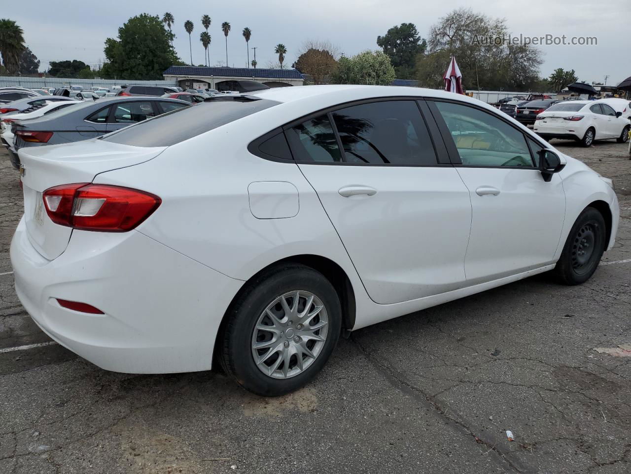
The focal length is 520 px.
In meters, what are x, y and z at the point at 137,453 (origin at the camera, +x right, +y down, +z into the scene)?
(-0.80, 0.97, 2.34)

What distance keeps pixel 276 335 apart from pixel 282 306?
6.1 inches

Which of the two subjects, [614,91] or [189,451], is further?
[614,91]

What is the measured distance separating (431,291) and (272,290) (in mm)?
1213

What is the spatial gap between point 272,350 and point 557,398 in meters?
1.58

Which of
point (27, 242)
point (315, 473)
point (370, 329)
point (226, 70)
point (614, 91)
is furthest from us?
point (226, 70)

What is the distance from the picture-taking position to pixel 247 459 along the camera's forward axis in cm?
231

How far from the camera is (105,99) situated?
9141 mm

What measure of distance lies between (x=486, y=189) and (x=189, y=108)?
2027mm

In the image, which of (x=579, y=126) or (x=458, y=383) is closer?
(x=458, y=383)

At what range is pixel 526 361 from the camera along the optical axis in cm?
323

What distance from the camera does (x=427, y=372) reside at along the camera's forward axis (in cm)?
309

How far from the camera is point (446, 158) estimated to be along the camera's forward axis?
333cm

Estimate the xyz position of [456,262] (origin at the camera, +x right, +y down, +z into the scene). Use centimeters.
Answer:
(91, 16, 336)

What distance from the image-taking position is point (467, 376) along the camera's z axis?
9.96 ft

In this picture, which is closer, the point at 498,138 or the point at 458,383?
the point at 458,383

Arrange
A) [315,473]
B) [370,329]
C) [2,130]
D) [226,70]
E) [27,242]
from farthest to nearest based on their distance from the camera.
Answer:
[226,70]
[2,130]
[370,329]
[27,242]
[315,473]

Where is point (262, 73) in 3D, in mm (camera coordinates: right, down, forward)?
(-6412, -19774, 62625)

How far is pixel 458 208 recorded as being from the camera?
3.25 m

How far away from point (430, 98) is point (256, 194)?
5.14 ft

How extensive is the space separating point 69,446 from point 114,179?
1.23m

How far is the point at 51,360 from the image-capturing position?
3137mm

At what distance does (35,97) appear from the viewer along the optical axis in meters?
16.9
